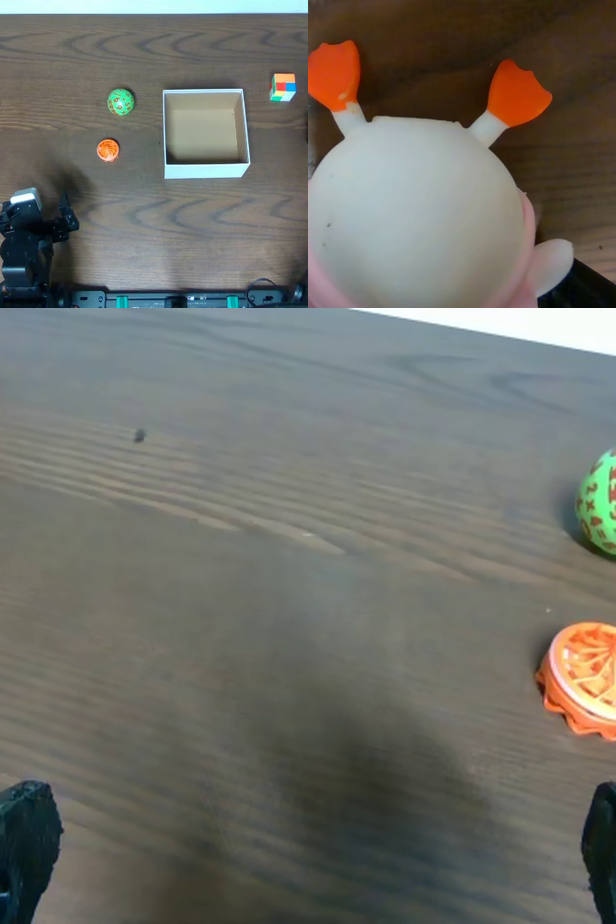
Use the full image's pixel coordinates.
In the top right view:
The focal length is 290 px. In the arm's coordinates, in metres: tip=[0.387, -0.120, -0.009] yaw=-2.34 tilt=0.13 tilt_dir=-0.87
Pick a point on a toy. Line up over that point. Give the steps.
Toy: at (415, 229)
Where the gripper would land: (419, 255)
Error right in the picture ≈ -0.002 m
Error up in the picture ≈ 0.032 m
Picture right, in the arm's axes = (cos(yaw), sin(yaw)) = (cos(-2.34), sin(-2.34)) = (-0.696, -0.718)
Picture up, in the arm's axes = (-sin(yaw), cos(yaw)) = (0.718, -0.696)
Move = error right * picture right + error up * picture up = -0.002 * (-0.696, -0.718) + 0.032 * (0.718, -0.696) = (0.024, -0.021) m
Target = tip + move = (0.387, -0.120) + (0.024, -0.021) = (0.411, -0.141) m
Length of the move = sqrt(0.024^2 + (-0.021)^2) = 0.032 m
Lined up to begin with (within 0.02 m)? 0.032 >= 0.02, so no
